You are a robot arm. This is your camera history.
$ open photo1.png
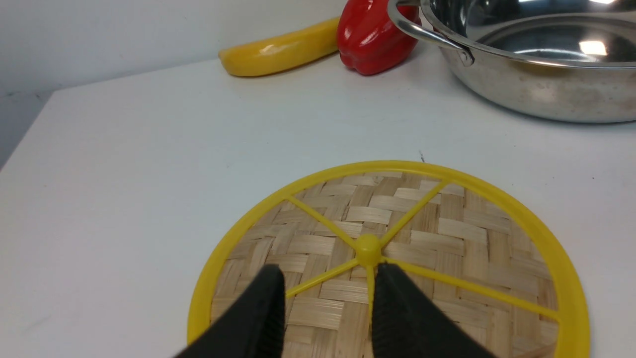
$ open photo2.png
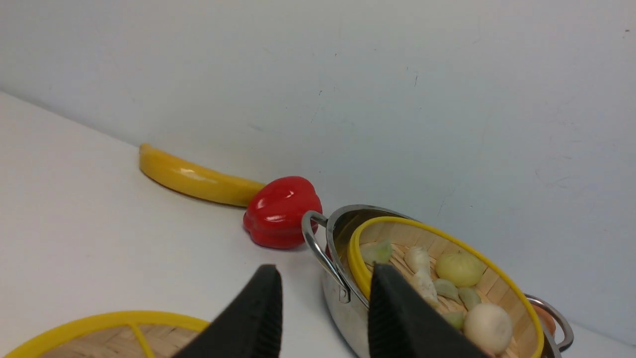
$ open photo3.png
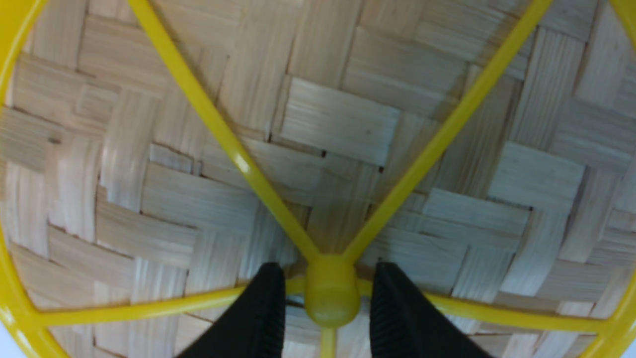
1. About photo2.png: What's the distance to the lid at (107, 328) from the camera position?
Around 29.8 cm
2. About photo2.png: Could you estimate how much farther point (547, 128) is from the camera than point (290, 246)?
Around 8.5 cm
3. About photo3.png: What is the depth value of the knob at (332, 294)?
Around 10.6 cm
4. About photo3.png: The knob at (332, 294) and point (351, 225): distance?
Around 1.8 cm
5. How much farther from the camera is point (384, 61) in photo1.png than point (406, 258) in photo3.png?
32.1 cm
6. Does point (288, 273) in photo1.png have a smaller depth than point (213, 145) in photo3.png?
No
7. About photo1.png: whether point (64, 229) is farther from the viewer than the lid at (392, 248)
Yes
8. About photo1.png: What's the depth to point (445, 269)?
Around 24.0 cm
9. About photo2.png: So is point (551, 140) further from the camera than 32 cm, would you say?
Yes
